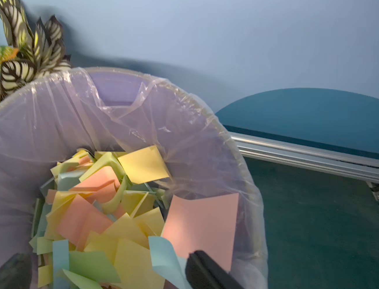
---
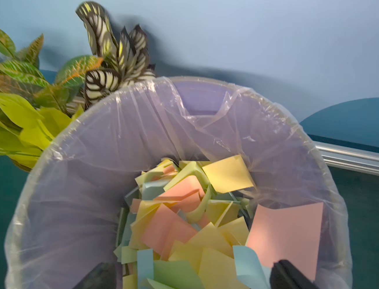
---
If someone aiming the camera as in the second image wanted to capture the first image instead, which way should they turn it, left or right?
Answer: right
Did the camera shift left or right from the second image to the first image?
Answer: right
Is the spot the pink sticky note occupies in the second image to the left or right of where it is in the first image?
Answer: right
